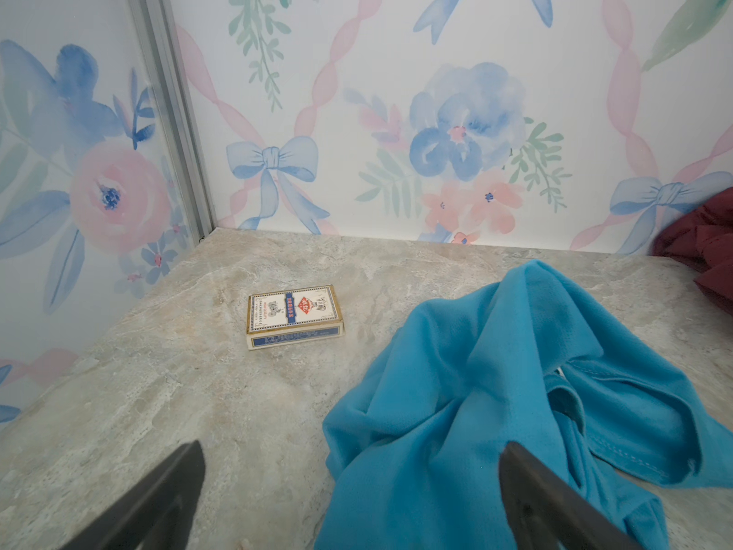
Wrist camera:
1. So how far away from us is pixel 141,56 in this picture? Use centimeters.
37.8
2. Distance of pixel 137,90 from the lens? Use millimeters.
376
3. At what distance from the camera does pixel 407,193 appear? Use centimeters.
47.7
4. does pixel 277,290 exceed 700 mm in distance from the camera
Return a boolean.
False
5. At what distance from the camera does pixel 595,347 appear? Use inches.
7.3
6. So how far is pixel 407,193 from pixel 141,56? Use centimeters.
38.5
